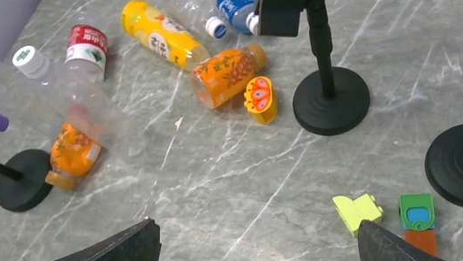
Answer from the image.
1. If this image were projected onto a thin translucent screen, which side of the yellow-green block near (363,209) would the white cap near (29,60) seem to be on, left or right, to someone standing beside the projector?
Left.
2. To drag the bottle near (223,76) away from the white cap near (29,60), should I pull it rightward in the picture?
Yes.
3. If the picture were rotated 90 degrees to the right, would the yellow-green block near (363,209) sit below or above the bottle near (223,76)?
Below.
